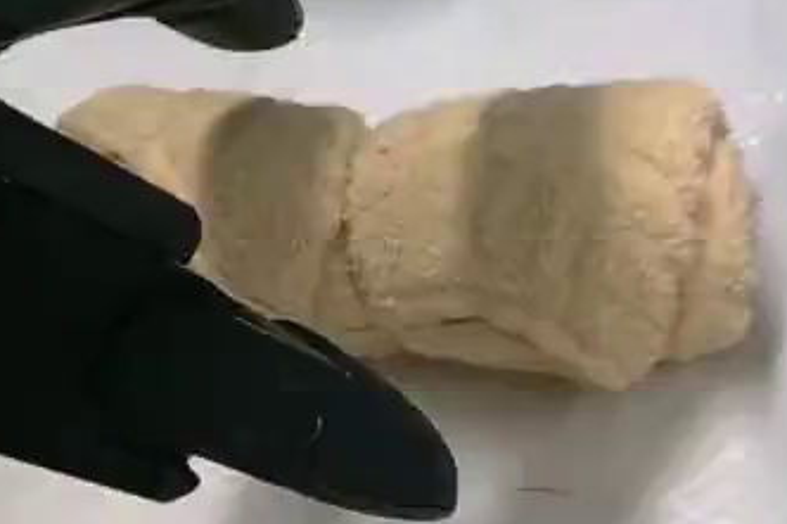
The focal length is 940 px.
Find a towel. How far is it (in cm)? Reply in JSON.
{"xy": [489, 221], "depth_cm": 17.7}
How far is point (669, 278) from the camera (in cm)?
16.7
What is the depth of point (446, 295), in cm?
18.2
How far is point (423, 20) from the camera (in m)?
0.335
